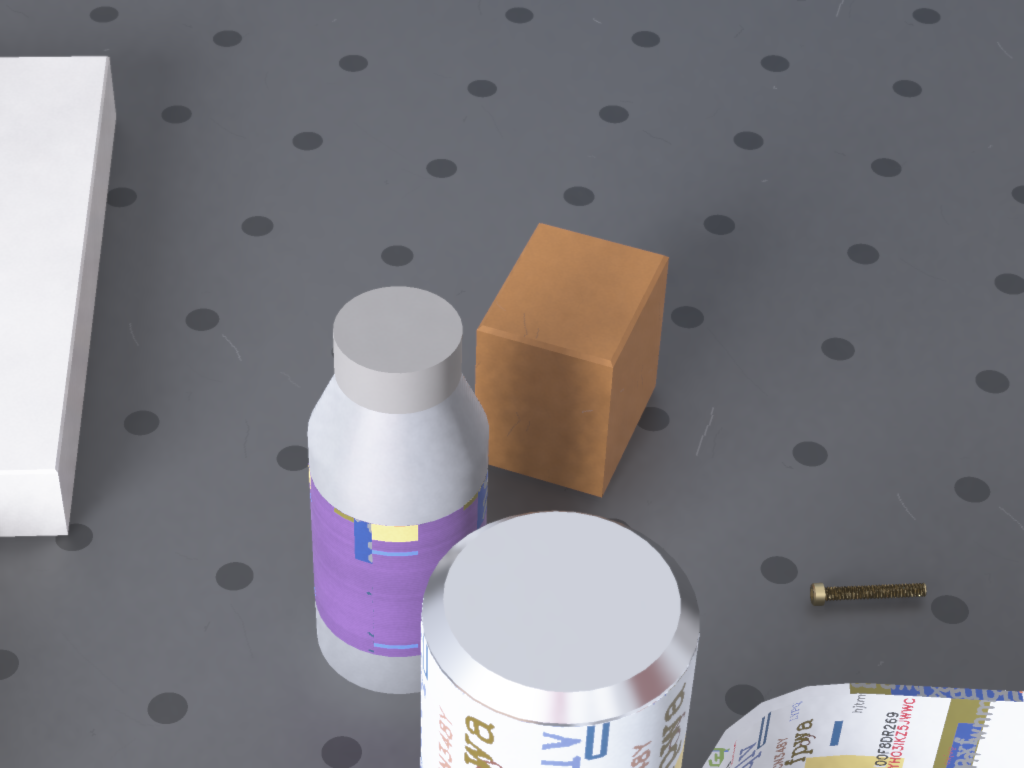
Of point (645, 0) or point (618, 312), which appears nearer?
point (618, 312)

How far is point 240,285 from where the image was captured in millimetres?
681

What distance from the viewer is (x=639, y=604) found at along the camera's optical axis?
1.363 feet

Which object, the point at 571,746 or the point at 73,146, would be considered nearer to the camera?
the point at 571,746

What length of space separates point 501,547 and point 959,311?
11.76 inches

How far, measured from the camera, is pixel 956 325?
678 mm

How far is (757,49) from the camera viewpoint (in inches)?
30.76

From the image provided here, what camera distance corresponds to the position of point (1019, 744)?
0.529 meters

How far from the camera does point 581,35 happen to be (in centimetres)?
78.4

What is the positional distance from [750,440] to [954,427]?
0.061m

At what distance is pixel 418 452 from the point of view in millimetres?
513

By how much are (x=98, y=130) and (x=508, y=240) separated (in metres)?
0.134

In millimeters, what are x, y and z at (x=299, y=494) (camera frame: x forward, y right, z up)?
(617, -60, -31)

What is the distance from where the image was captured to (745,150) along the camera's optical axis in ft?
2.423

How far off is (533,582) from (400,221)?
11.95 inches

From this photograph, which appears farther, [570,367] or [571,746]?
[570,367]

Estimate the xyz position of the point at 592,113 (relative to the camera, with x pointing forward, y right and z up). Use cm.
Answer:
(75.1, 2.8, 9.2)
